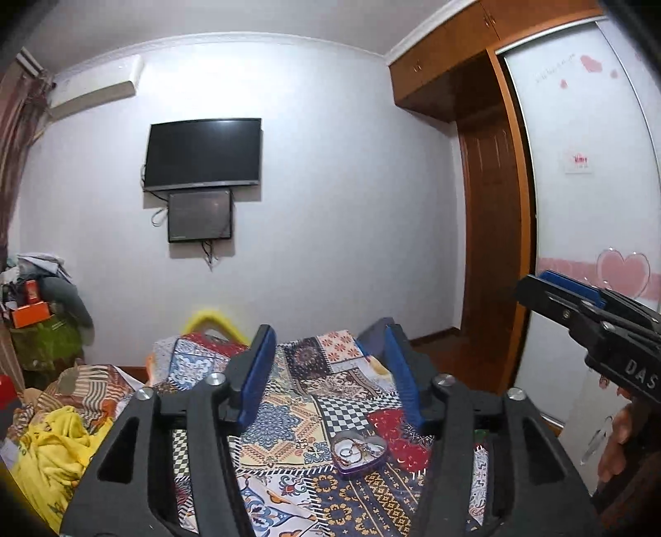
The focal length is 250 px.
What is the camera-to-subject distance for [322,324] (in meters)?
1.692

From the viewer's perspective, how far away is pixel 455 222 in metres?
2.071

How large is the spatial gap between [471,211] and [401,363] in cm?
223.7

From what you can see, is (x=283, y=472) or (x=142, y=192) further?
(x=142, y=192)

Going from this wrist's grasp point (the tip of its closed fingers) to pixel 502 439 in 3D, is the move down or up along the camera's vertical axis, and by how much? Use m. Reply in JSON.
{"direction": "down", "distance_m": 0.023}

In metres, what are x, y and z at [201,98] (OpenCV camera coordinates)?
(-0.842, -1.090, 1.229)

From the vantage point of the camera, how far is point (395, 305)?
6.248 feet

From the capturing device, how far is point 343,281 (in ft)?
5.632

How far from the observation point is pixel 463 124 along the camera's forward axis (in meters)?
1.820

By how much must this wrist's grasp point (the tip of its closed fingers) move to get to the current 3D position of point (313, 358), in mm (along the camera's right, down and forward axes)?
(-61, 290, 725)

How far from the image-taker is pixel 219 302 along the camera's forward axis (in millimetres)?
1435

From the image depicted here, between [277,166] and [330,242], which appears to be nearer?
[277,166]

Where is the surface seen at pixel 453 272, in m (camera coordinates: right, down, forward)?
(1.108, 0.058, 2.122)

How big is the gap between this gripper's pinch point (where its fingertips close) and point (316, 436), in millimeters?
407

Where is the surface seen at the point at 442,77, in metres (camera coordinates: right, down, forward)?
(0.748, -1.266, 1.234)

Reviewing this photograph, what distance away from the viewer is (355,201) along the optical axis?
168.8 centimetres

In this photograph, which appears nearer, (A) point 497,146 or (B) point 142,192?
(B) point 142,192

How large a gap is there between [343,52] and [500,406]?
2312mm

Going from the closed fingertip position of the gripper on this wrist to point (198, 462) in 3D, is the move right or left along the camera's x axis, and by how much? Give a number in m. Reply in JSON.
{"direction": "left", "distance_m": 0.036}

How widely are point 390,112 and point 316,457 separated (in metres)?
2.137

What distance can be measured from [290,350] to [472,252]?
5.850ft

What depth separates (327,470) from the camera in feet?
1.071

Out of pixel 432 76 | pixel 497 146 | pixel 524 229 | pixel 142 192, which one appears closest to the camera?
pixel 524 229

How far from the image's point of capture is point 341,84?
1556 millimetres

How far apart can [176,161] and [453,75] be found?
1.822m

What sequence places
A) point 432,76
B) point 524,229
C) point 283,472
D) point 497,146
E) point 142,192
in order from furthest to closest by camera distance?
point 497,146 → point 432,76 → point 142,192 → point 524,229 → point 283,472

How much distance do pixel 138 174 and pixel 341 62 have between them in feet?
5.538
